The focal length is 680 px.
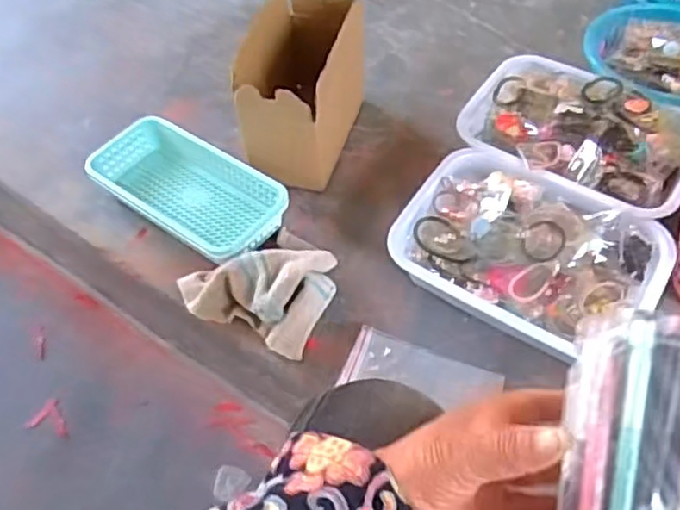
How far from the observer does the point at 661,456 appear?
0.328 metres

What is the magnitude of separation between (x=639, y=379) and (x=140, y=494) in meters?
0.781

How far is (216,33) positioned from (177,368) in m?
0.547

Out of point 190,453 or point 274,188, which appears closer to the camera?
point 274,188

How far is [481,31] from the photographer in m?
1.109

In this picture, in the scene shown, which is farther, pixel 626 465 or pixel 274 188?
pixel 274 188

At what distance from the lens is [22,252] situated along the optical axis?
3.458ft

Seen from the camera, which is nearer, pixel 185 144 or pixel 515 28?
pixel 185 144

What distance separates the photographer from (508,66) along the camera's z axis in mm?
956

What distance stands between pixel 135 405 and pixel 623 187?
69.8cm

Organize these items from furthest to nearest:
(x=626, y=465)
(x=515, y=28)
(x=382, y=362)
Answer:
(x=515, y=28) > (x=382, y=362) > (x=626, y=465)

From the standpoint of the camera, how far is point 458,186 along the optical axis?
2.694ft

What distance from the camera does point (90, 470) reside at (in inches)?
35.74

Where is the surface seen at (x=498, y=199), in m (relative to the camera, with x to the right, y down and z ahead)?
(0.188, -0.066, 0.800)

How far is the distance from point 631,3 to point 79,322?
1.003m

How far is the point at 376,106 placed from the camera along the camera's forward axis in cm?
101.2

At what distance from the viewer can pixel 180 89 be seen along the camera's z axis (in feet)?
3.480

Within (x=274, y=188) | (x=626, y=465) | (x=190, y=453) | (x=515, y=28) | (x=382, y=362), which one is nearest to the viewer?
(x=626, y=465)

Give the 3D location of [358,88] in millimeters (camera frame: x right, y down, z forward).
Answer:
(27, -234, 950)

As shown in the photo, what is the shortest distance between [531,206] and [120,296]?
57.7 centimetres

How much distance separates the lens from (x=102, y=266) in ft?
3.069

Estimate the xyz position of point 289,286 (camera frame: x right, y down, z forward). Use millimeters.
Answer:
(-58, 36, 769)

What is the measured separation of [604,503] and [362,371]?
0.437 meters
